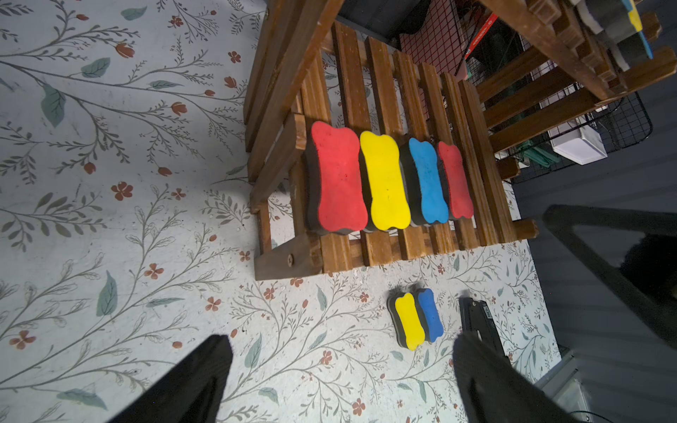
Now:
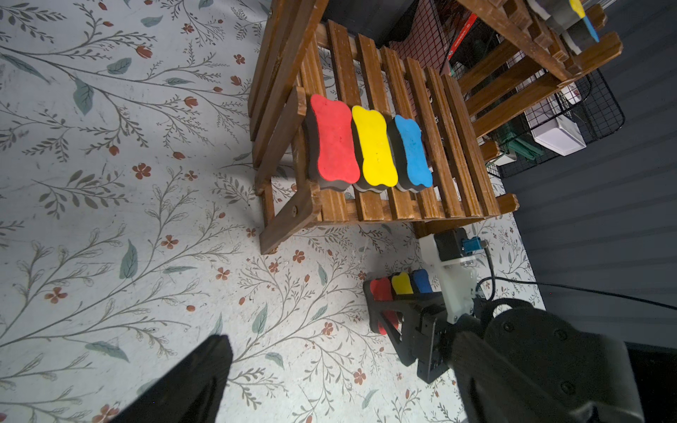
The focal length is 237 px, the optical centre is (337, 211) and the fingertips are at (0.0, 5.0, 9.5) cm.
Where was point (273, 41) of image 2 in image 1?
[270, 47]
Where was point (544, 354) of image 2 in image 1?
out of view
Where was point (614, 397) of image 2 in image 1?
out of view
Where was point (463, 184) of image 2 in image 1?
[479, 208]
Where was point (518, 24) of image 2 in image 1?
[567, 43]
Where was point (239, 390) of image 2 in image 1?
out of view
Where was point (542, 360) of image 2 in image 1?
out of view
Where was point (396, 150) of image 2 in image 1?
[409, 182]
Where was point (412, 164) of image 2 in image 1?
[427, 198]
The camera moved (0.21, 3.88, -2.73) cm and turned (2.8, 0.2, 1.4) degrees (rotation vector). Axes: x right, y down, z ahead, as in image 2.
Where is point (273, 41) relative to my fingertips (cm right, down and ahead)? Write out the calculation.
Same point in image 1: (270, 47)
Lens distortion: small
With the camera's turn undone = (270, 47) rotated by (-2.8, -0.2, -1.4) degrees = (267, 65)
Shift in y = 65 - 41 = 24 px
Pixels from centre = 65 - 211 = -146 px
Depth = (focal length * move down - pixels from centre * move ahead) / shift = (237 * 3.88 - (-146) * (-2.73)) / 24 = (919.56 - 398.58) / 24 = 520.98 / 24 = 21.7 cm
Right of the camera: about -5.9 cm
Down from the camera: about -14.6 cm
Offset = (right, down, depth) - fingertips = (-5.9, -14.6, 21.7) - (0.0, 5.0, 9.5) = (-5.9, -19.6, 12.2) cm
Between the fingers? no
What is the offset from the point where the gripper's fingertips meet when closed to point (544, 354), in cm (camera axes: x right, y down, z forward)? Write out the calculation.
Same point in image 1: out of view, so can't triangulate
Depth: about 13.7 cm
Right of the camera: about 12.0 cm
Down from the camera: about 7.8 cm
Offset = (right, down, depth) - fingertips = (12.0, 7.8, 13.7) - (0.0, 5.0, 9.5) = (12.0, 2.8, 4.2) cm
Between the fingers? no
